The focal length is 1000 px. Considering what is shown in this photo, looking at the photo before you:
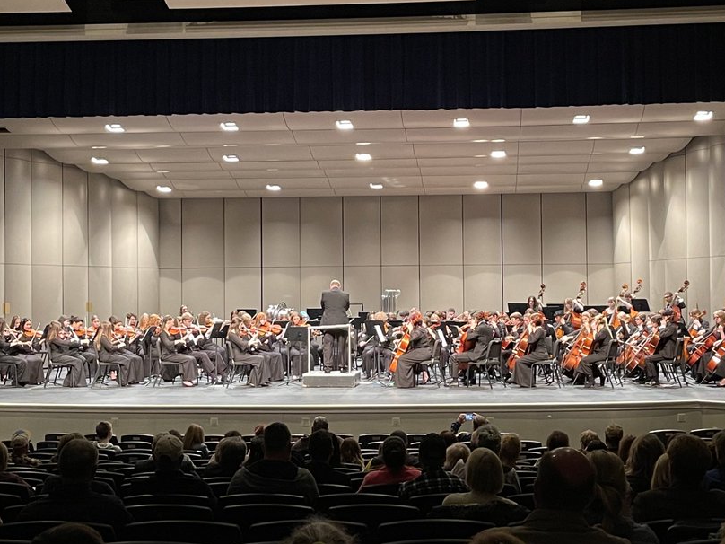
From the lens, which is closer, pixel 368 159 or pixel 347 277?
pixel 368 159

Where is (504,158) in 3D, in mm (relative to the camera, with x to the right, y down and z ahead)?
(2961, -2362, 20711)

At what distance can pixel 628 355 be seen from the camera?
606 inches

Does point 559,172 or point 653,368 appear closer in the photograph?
point 653,368

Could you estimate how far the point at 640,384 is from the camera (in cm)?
1508

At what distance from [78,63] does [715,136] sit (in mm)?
11283

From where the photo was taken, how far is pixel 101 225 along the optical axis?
23.7 meters

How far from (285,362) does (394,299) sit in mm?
5659

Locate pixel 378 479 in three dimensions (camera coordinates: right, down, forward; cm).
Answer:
(9, 113, 550)

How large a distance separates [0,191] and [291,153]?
5609mm

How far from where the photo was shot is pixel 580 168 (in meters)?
22.4

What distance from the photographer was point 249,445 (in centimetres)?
699

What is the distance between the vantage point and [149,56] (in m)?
15.1

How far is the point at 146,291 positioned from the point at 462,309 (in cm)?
841

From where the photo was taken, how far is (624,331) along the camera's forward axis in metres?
15.9

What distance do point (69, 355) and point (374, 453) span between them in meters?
9.18

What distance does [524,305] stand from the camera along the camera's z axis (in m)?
23.1

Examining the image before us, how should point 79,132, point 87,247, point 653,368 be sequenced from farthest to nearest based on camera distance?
point 87,247 → point 79,132 → point 653,368

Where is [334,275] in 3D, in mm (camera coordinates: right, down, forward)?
(-764, 81, 27173)

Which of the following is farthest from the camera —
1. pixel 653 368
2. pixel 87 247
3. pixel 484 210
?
pixel 484 210

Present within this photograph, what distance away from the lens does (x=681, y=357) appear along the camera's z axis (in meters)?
14.9

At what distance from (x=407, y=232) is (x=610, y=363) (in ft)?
41.4

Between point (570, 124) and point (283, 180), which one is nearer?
point (570, 124)
